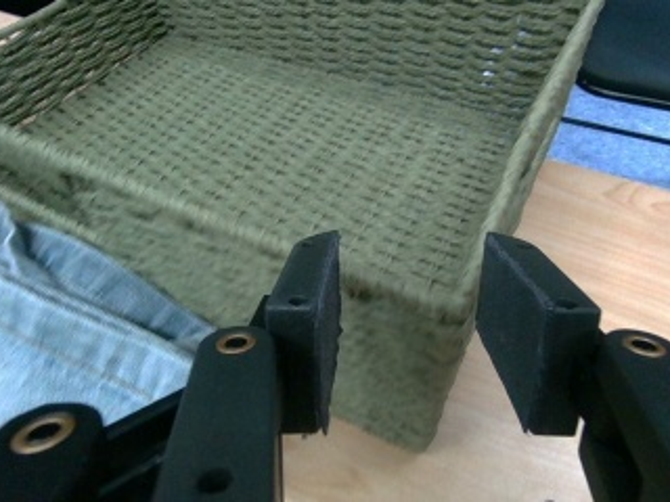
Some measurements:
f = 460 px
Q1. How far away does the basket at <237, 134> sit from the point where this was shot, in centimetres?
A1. 35.3 centimetres

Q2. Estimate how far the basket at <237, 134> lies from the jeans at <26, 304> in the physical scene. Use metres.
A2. 0.214 metres

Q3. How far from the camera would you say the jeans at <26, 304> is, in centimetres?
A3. 17.2 centimetres

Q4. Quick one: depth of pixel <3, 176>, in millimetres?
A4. 211 millimetres

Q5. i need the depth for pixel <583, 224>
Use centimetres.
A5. 27.7 centimetres

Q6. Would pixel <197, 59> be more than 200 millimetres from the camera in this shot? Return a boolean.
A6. true

